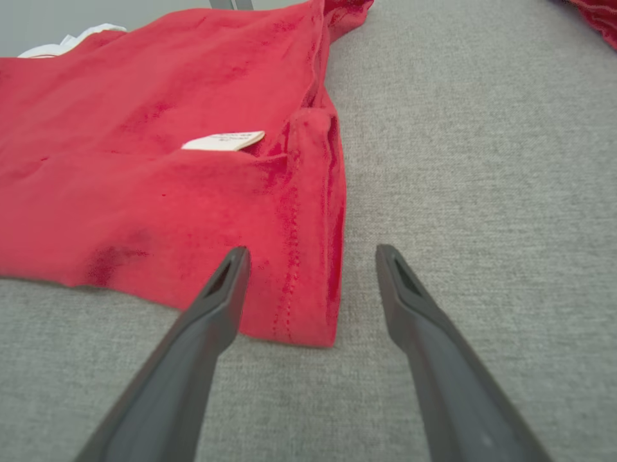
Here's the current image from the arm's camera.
Prompt: Say the depth of the spot at [69, 429]. Give it in cm.
Response: Around 10.6 centimeters.

Prompt: Not the pixel distance, the real one: how far is the spot at [269, 417] from the spot at [69, 429] (cm)?
Response: Around 7.3 centimeters.

Prompt: Is it the spot at [73, 402] or the spot at [338, 99] that's closer to the camera?
Response: The spot at [73, 402].

Prompt: When you look at this picture and think about how far things are from the camera, which would you say is nearer, the spot at [269, 417] or the spot at [13, 308]?
Response: The spot at [269, 417].

Prompt: So is the spot at [479, 217] further from the camera than 30 centimeters, would you say?
Response: No.

Prompt: Work out how far the spot at [340, 430] is from the camera's viewpoint. Give it in cm.
Response: Around 9.3 centimeters.

Prompt: Quick check: how far is the spot at [338, 99] from the spot at [73, 402] (cm)?
Response: Around 18.4 centimeters.

Prompt: Taking depth into account, what's the distance between the spot at [340, 430] and the spot at [479, 217] (cm)?
Response: Around 9.0 centimeters.

